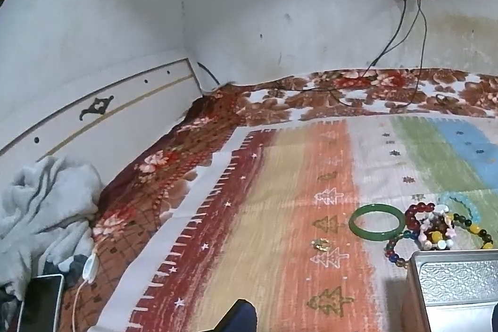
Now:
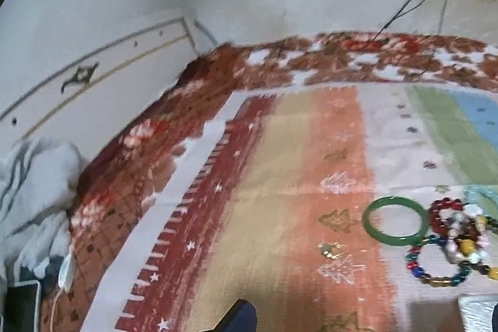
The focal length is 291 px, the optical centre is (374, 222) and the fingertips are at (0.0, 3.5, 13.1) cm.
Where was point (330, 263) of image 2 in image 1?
[321, 254]
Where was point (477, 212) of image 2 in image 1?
[445, 210]
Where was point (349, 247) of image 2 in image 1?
[336, 242]
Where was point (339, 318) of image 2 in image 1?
[326, 290]
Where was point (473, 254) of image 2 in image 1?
[440, 242]
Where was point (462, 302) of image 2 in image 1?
[418, 265]
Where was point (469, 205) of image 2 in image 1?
[439, 205]
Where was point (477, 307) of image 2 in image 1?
[431, 268]
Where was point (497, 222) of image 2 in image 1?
[465, 218]
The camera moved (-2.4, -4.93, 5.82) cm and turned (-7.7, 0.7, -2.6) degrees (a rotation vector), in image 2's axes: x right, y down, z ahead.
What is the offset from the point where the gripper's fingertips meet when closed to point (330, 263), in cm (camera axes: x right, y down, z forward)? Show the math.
In image 1: (321, 254)
Lens distortion: small
Corrected for the turn = (321, 254) rotated by (7.7, -0.7, 2.6) degrees = (317, 212)
Parallax in y = 212 - 263 = -51 px
Pixels from centre = 212 - 222 = -10 px
Depth = (focal length · move down - pixels from centre · move ahead) / parallax = (291 · (-4.93) - (-10) · 5.82) / (-51) = (-1434.63 - (-58.2)) / (-51) = -1376.43 / (-51) = 27.0 cm
Right of the camera = (x - centre x) · depth / focal length = (330 - 374) · 27.0 / 291 = -4.1 cm
Down from the camera = (y - centre y) · depth / focal length = (263 - 222) · 27.0 / 291 = 3.8 cm
From the fingertips = (right, down, depth) - fingertips = (-4.1, 3.8, 27.0) - (0.0, 3.5, 13.1) = (-4.1, 0.3, 13.9) cm
Would the fingertips close on that exact spot? no
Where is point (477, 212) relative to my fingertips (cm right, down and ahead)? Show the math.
In image 1: (445, 210)
Lens distortion: small
Corrected for the turn = (445, 210) rotated by (7.7, -0.7, 2.6) degrees = (444, 174)
Parallax in y = 174 - 212 = -38 px
Pixels from centre = 174 - 222 = -48 px
Depth = (focal length · move down - pixels from centre · move ahead) / parallax = (291 · (-4.93) - (-48) · 5.82) / (-38) = (-1434.63 - (-279.36)) / (-38) = -1155.27 / (-38) = 30.4 cm
Right of the camera ≈ 11.2 cm
Down from the camera ≈ -1.1 cm
From the fingertips = (right, down, depth) - fingertips = (11.2, -1.1, 30.4) - (0.0, 3.5, 13.1) = (11.2, -4.6, 17.3) cm
Would the fingertips close on that exact spot? no
